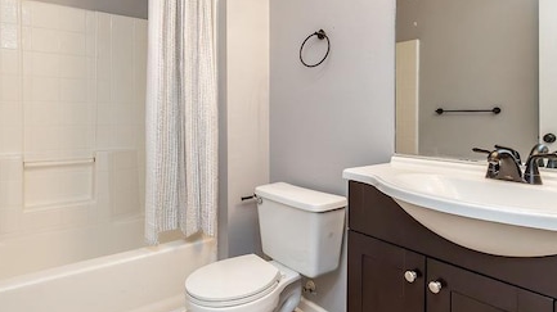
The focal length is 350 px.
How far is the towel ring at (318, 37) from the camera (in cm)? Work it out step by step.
Edges: (315, 30), (315, 68)
Real span ≈ 18.7 cm
Apparent span = 68 − 30 = 38 px
Distance from the camera = focal length × real span / apparent span = 350 × 18.7 / 38 = 172.2 cm
